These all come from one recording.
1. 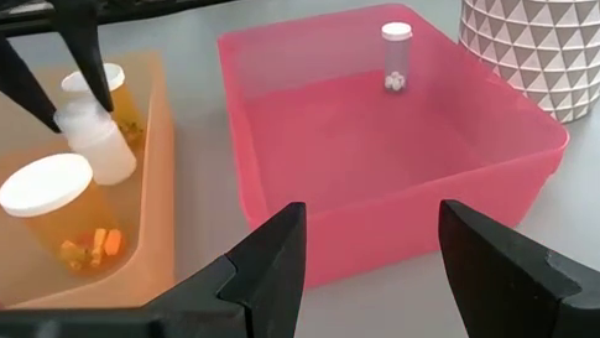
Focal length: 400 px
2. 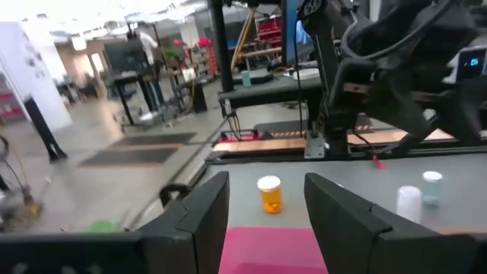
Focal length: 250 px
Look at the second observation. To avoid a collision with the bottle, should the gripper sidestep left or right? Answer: left
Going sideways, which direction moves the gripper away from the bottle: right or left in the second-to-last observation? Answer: right
